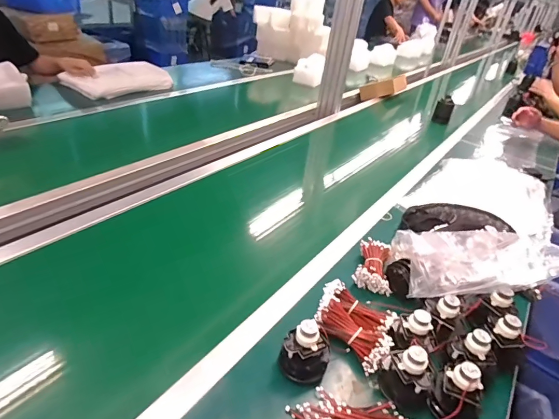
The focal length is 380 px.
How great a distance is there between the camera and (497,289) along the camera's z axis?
638mm

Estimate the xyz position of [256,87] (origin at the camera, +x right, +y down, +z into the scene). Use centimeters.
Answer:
(-14.3, -77.7, 241.5)

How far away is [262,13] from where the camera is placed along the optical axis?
2.243m

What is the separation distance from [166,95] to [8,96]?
0.583 meters

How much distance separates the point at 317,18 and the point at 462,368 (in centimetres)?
221.0

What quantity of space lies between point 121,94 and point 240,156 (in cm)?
52.7

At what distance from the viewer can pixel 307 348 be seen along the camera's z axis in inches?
20.42

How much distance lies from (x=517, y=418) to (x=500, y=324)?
2.347 ft

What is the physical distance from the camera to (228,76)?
206.1cm

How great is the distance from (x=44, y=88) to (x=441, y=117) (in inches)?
64.80

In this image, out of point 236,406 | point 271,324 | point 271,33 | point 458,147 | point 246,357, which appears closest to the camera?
point 236,406

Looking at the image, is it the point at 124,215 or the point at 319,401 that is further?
the point at 124,215

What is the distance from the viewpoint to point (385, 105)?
189.7 cm

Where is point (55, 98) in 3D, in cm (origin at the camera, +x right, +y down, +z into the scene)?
(-84.2, -41.6, 142.8)

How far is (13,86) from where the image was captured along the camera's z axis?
117.1cm

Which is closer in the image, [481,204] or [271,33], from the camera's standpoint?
[481,204]

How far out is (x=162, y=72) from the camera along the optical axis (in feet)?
5.277

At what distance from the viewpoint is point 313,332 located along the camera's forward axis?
519mm

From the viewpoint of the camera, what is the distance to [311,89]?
6.699 ft

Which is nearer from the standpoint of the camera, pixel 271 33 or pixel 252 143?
pixel 252 143

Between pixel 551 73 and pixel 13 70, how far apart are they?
2763 millimetres

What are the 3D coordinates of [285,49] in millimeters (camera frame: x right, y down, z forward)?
(40, -976, 2317)

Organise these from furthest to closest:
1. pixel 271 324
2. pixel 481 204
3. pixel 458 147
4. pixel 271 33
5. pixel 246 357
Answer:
pixel 271 33 > pixel 458 147 > pixel 481 204 > pixel 271 324 > pixel 246 357
